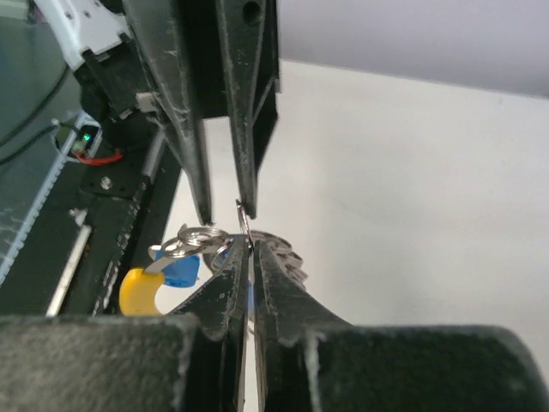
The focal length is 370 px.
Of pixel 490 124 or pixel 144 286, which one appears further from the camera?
pixel 490 124

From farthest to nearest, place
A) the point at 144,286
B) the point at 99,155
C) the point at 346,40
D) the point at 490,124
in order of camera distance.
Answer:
the point at 346,40 > the point at 490,124 > the point at 99,155 > the point at 144,286

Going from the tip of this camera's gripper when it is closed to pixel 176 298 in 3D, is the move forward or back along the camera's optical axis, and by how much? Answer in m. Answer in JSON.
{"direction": "forward", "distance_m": 0.261}

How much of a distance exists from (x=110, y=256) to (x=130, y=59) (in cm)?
22.7

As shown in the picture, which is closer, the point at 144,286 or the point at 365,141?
the point at 144,286

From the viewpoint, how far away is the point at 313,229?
0.482m

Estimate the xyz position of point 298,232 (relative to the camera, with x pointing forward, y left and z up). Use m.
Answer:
(0.477, -0.029, -0.034)

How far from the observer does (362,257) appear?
1.538ft

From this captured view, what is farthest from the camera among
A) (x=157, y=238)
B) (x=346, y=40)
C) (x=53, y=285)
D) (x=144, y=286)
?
(x=346, y=40)

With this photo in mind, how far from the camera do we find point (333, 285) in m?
0.444

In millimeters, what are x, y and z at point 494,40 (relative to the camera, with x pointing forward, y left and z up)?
(687, -400, 301)

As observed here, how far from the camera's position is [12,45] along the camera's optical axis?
59.7 cm

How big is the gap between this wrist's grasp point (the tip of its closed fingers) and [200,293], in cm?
6.0

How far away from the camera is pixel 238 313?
80 millimetres

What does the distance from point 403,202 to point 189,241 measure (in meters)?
0.426

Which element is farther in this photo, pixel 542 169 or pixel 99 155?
pixel 542 169

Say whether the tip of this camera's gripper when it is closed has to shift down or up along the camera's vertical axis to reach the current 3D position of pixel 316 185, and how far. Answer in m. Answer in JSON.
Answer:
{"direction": "up", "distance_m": 0.045}

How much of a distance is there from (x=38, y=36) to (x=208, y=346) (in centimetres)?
77.2

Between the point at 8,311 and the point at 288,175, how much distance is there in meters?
0.371

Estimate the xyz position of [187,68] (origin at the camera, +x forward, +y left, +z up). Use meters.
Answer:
(0.148, 0.036, 0.056)

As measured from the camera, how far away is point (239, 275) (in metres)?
0.104

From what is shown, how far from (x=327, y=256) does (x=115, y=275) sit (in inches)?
9.97

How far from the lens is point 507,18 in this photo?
0.653 metres

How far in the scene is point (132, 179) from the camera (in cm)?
47.7

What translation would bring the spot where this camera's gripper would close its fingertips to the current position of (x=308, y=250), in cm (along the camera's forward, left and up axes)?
(31.5, -5.1, -3.8)

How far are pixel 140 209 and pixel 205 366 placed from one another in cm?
45.8

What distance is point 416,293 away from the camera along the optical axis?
17.86 inches
